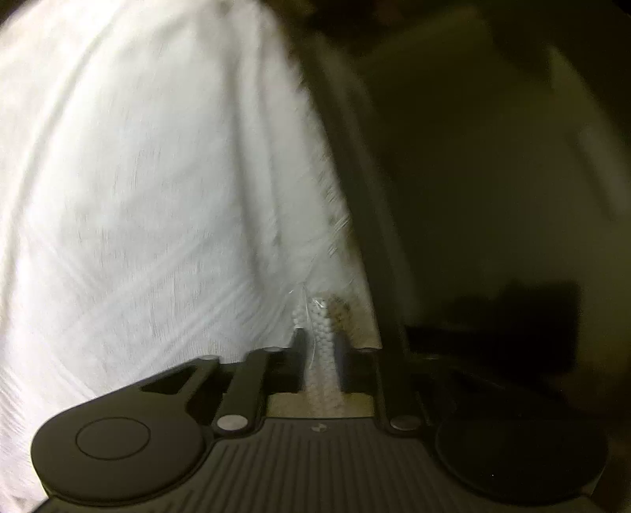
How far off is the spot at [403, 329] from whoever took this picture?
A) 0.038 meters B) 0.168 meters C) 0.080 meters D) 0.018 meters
B
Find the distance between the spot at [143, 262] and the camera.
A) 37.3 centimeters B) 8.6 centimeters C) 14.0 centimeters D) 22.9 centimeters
C
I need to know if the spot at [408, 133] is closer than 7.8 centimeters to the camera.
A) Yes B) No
B
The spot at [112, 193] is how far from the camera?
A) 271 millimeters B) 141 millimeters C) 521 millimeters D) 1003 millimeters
B
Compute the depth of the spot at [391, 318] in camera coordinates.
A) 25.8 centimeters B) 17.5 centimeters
B
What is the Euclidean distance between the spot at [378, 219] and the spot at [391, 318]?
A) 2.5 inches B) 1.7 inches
A
